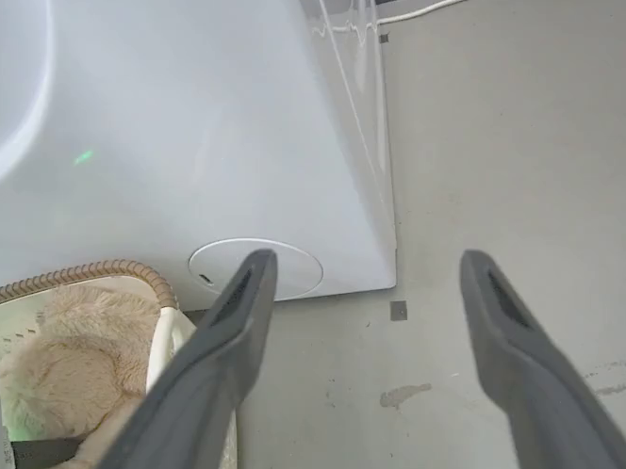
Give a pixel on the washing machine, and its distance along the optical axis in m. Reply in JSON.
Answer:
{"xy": [178, 90], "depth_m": 0.244}

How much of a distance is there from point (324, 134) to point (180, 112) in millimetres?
79

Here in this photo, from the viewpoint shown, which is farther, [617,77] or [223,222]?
[617,77]

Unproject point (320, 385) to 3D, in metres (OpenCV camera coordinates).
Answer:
(0.006, 0.139, 0.424)

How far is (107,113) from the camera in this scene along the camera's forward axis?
0.854ft

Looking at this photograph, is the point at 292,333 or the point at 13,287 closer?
the point at 13,287

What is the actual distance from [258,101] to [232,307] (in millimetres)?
177

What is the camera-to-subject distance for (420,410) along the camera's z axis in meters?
0.384

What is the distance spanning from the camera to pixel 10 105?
11.03 inches

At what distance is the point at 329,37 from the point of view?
0.257 meters

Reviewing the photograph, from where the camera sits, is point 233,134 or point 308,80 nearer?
point 308,80

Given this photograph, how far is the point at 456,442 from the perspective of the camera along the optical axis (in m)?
0.362

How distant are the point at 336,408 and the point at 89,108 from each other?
302 mm

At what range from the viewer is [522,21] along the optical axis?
0.604 meters

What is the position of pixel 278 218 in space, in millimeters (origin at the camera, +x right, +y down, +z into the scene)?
(-25, -11, 334)

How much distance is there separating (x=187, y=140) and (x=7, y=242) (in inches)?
7.94

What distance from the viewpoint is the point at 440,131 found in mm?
548

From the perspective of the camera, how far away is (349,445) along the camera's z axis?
1.269ft
